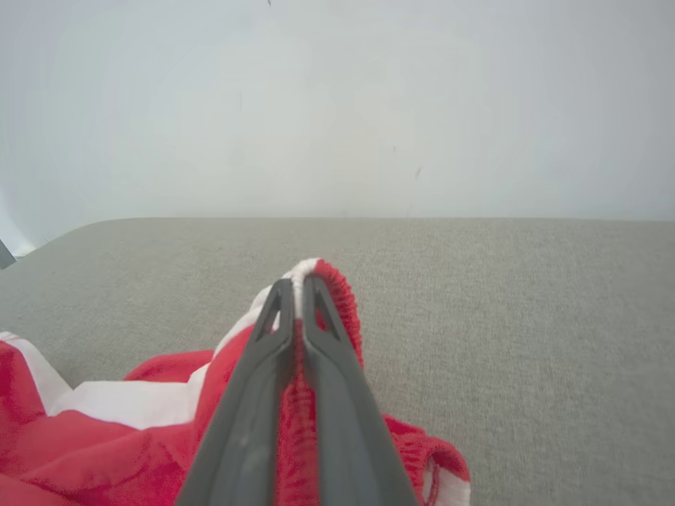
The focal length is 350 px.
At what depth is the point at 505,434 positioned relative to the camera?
6.35 inches

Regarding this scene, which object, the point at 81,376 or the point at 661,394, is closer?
the point at 661,394

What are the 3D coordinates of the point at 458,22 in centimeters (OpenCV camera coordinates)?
(14.2, -27.3, 43.8)

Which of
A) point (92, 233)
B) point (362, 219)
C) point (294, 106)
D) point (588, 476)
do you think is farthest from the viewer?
point (294, 106)

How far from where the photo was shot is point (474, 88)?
18.33 inches

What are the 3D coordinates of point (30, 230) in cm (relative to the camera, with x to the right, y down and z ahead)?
(-83.1, -6.3, 86.6)

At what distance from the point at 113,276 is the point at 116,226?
0.17 m

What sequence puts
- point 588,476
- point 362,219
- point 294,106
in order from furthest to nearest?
point 294,106 → point 362,219 → point 588,476

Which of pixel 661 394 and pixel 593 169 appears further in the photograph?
pixel 593 169

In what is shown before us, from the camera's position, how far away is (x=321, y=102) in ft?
1.72

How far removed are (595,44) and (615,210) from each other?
8.19 inches

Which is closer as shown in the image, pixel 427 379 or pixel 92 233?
pixel 427 379

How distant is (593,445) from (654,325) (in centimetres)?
9.7

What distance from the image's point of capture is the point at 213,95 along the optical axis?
1.843ft

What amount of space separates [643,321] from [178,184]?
690 millimetres

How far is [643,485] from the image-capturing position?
13.8cm

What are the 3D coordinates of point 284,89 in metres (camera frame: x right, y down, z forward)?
(-0.081, -0.243, 0.528)

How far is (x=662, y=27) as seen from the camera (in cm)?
38.9

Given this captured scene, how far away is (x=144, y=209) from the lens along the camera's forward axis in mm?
716

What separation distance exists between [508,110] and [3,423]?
0.58 m

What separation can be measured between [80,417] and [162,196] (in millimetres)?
583

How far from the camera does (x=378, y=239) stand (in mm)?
336

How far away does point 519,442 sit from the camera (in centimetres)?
15.8
